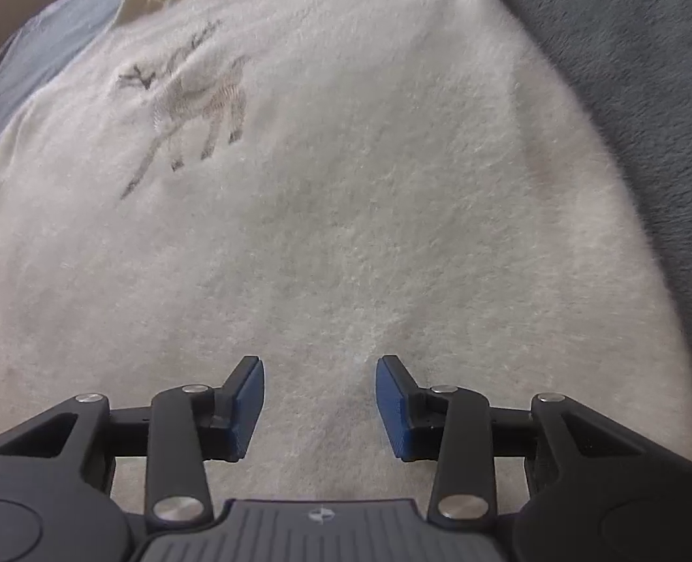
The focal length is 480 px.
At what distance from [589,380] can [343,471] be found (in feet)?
0.299

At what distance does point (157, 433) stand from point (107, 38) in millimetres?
508

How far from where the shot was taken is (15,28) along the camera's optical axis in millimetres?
1250

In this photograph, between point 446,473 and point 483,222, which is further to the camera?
point 483,222

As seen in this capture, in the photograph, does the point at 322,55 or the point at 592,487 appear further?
the point at 322,55

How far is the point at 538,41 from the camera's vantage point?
8.74 inches

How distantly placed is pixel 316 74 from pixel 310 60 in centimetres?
1.6

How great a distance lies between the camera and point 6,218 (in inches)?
13.43

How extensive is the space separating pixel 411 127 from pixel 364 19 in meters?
0.102

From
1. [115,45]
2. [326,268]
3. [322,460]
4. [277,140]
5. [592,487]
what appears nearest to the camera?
[592,487]

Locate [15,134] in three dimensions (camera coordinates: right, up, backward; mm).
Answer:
(-346, 151, -412)

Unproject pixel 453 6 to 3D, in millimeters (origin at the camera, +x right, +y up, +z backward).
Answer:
(63, 155, -242)

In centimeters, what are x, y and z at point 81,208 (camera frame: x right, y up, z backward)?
(-18.1, 4.8, -29.8)

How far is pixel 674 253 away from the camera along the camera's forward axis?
0.513 feet

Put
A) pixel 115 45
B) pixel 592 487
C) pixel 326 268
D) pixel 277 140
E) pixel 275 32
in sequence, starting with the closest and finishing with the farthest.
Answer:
pixel 592 487 < pixel 326 268 < pixel 277 140 < pixel 275 32 < pixel 115 45

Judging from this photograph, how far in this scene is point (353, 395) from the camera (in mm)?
178

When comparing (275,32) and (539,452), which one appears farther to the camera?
(275,32)

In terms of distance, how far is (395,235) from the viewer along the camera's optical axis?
19.9 centimetres

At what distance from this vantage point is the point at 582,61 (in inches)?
8.14

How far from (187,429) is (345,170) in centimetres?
16.4

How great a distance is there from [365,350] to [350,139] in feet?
0.346

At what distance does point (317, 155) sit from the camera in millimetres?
233

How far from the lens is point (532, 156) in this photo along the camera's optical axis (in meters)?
0.189
